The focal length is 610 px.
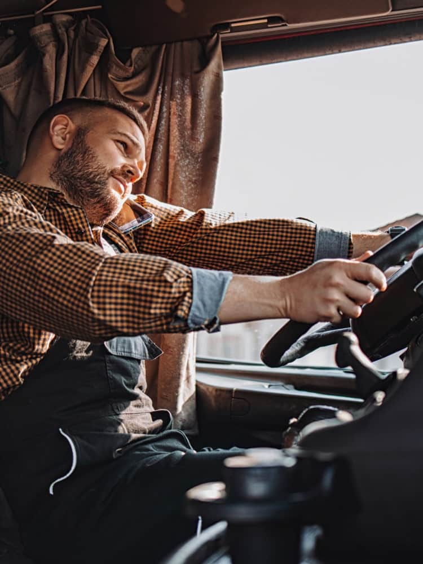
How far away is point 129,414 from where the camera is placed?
1298mm

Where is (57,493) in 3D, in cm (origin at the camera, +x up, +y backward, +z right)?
(-39, -112, -29)

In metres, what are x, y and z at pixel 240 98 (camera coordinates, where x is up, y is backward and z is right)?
(0.71, -2.35, 0.11)

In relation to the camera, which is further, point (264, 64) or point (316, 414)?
point (264, 64)

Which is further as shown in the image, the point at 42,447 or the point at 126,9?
the point at 126,9

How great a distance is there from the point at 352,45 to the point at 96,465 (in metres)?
1.72

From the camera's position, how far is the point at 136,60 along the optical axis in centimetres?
240

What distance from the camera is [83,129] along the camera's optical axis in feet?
5.58

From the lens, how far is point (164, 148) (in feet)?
7.76

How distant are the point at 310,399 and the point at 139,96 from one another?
1.35m

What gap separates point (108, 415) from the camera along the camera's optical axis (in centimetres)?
125

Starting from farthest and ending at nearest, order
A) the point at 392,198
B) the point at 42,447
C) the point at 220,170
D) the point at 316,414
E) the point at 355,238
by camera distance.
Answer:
the point at 220,170 > the point at 392,198 > the point at 355,238 > the point at 42,447 > the point at 316,414

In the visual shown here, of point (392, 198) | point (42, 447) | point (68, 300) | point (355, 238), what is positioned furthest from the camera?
point (392, 198)

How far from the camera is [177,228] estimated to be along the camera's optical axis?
1.71 m

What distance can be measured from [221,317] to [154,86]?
5.43 feet

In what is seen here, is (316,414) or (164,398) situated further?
(164,398)

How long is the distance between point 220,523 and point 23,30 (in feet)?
7.89

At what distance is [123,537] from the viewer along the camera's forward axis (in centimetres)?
103

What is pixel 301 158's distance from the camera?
2.16 m

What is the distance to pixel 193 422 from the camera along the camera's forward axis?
83.7 inches

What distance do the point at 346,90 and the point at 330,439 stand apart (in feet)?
6.00

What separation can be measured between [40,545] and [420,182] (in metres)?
1.50

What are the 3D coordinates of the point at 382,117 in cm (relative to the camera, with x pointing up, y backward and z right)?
(55, -203, 57)
